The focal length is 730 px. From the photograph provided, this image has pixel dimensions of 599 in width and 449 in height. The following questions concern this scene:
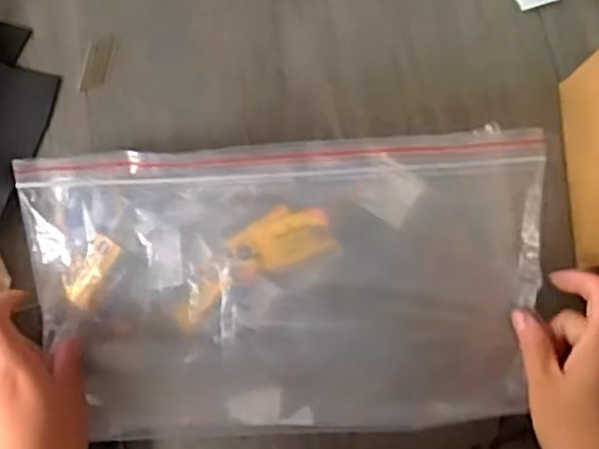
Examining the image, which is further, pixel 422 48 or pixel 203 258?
pixel 422 48

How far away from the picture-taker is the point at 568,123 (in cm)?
55.4

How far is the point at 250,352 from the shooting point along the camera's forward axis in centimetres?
49.2

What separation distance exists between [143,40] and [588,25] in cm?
34.8

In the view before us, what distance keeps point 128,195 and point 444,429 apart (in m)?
0.275

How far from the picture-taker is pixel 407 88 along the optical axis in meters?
0.565

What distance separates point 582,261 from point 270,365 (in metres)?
0.231

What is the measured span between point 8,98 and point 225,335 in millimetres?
246

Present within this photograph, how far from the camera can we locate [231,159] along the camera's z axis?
466 millimetres

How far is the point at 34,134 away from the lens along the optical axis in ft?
1.756

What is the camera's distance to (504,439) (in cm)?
52.6

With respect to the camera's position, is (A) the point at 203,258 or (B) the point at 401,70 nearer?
(A) the point at 203,258

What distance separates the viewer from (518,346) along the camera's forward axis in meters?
0.509

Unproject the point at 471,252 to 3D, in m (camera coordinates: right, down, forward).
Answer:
(0.118, 0.018, 0.525)

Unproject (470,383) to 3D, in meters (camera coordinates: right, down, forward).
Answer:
(0.113, 0.105, 0.517)

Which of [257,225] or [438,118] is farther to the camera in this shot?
[438,118]

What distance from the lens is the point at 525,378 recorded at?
0.495 metres

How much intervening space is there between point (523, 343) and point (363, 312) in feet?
0.338

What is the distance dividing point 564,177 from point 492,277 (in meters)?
0.104

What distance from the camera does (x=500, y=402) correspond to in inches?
19.74

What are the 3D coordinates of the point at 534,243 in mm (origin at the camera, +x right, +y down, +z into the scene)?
(156, 11, 512)
